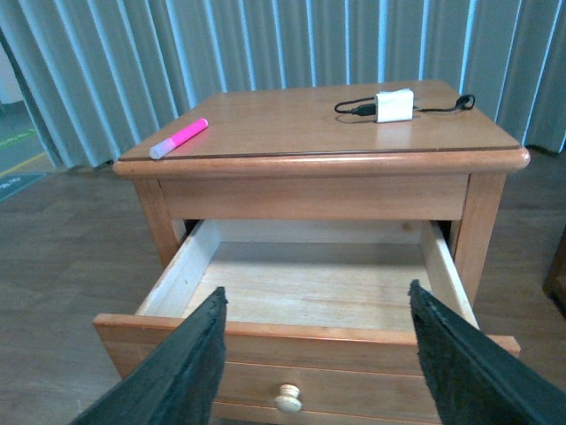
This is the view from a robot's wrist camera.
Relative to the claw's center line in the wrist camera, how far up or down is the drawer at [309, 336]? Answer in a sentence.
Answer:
Relative to where the jaws point in the wrist view, the drawer is 6.5 inches down.
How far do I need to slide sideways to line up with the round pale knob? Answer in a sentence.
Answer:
The lateral shift required before the jaws line up with the round pale knob is 0.2 inches left.
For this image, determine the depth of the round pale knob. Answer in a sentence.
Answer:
The round pale knob lies at roughly 12.4 inches from the camera.
